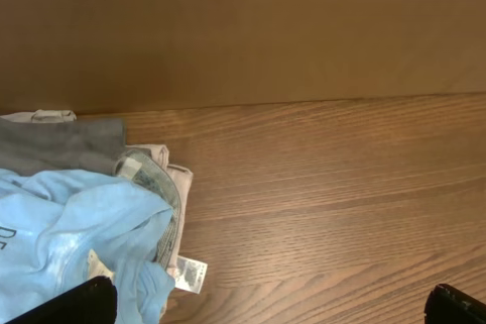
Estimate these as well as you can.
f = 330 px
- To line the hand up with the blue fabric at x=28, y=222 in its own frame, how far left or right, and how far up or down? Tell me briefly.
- It's 212 millimeters left and 85 millimeters down.
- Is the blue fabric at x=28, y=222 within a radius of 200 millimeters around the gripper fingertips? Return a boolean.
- False
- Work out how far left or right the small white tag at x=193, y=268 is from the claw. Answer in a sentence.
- Lining my fingers up with the small white tag at x=193, y=268 takes a sideways move of 98 millimeters left.
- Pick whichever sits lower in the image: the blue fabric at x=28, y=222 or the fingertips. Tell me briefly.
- The fingertips are lower in the image.
